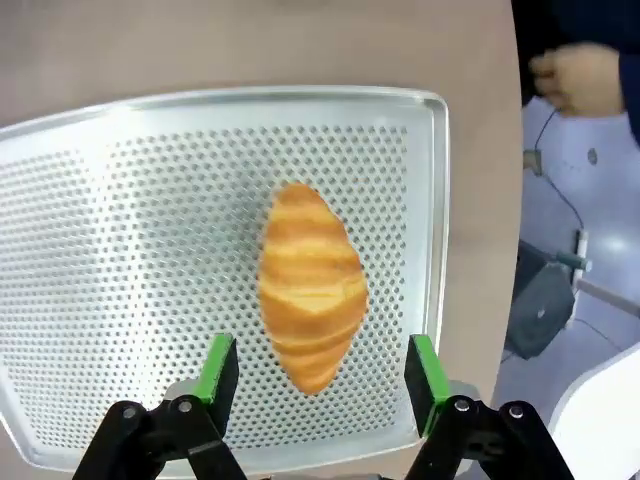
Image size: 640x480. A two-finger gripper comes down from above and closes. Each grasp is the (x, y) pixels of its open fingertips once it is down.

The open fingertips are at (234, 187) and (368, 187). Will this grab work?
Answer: No

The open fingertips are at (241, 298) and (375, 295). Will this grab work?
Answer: Yes

